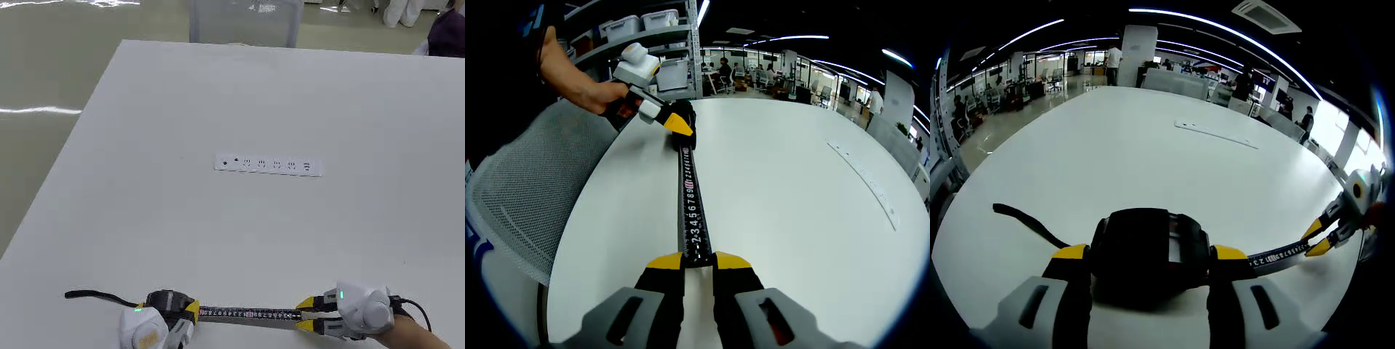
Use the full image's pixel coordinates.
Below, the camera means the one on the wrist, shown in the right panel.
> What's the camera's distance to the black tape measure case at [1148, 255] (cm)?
7.0 cm from the camera.
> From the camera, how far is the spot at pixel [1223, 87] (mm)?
I'd say 2287 mm.
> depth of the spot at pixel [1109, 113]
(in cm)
Somewhere near 43.4 cm.
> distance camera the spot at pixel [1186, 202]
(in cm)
The camera is 21.0 cm from the spot at pixel [1186, 202].
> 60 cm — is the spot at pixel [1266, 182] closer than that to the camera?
Yes.
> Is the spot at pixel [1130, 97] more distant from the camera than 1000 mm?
No.
